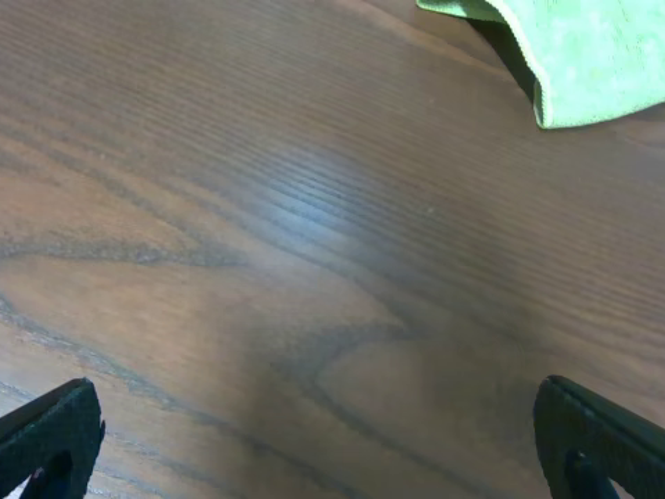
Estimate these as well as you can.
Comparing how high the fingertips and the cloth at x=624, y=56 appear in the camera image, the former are lower.
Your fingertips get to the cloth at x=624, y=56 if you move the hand 18.9 centimetres to the right, 6.5 centimetres up and 22.5 centimetres forward.
